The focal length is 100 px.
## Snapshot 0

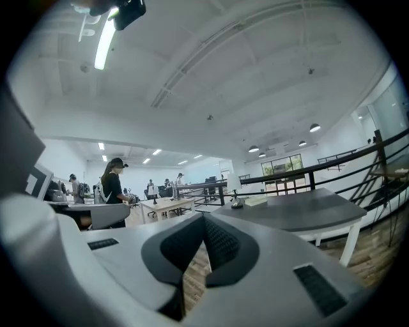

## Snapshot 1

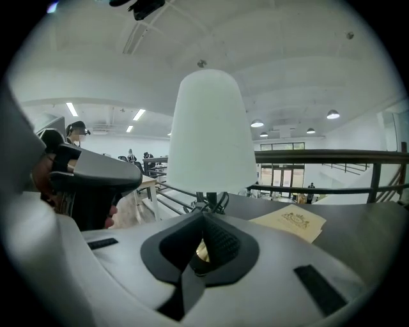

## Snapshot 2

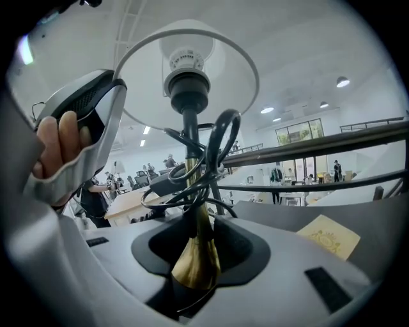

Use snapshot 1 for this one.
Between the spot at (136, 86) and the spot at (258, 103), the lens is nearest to the spot at (136, 86).
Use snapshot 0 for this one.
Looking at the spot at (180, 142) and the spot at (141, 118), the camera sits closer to the spot at (141, 118).
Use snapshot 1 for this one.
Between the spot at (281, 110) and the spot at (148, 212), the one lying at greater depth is the spot at (281, 110).
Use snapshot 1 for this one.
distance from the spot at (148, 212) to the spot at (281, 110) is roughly 5.80 m
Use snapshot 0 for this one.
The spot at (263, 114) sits 3.26 m from the camera.
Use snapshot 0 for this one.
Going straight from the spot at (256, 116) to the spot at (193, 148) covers 2.92 m.
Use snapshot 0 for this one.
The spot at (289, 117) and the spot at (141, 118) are 5.64 m apart.
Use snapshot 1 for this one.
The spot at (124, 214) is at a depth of 1.24 m.
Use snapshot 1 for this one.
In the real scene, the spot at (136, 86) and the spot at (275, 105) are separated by 4.74 m, point to point.
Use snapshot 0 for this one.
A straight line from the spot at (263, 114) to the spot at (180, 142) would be 3.40 m long.
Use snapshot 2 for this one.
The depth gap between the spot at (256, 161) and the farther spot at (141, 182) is 1.89 m.
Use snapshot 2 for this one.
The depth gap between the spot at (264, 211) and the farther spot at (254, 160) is 0.12 m.
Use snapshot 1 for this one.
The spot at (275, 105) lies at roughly 3.14 m from the camera.
